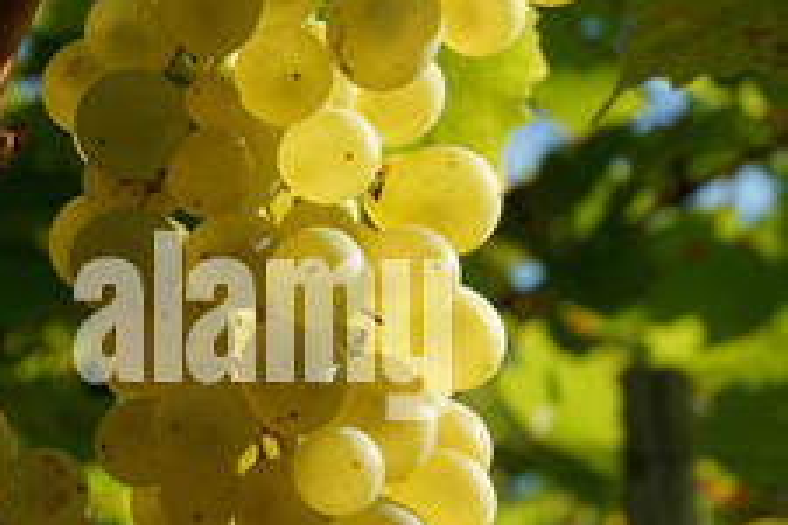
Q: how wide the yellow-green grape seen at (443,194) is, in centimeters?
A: 1.5 cm.
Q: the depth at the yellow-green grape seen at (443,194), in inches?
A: 14.2 in.
